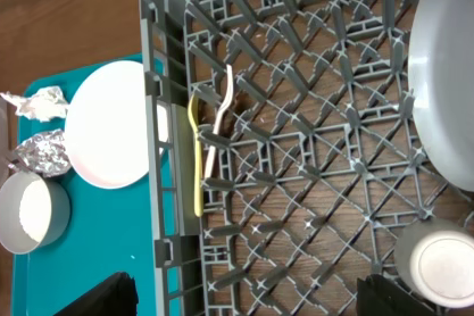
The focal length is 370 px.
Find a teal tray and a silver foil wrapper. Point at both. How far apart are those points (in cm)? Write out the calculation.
Teal tray: at (104, 246), depth ≈ 53.0 cm
Silver foil wrapper: at (40, 152), depth ≈ 56.0 cm
Difference in the image plane ≈ 17.3 cm
Depth difference = 56.0 − 53.0 = 3.0 cm
Straight-line distance = √(difference in the image plane² + depth difference²) = √(17.3² + 3.0²) = 17.6 cm
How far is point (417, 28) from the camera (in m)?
0.342
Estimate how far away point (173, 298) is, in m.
0.399
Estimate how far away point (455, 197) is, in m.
0.373
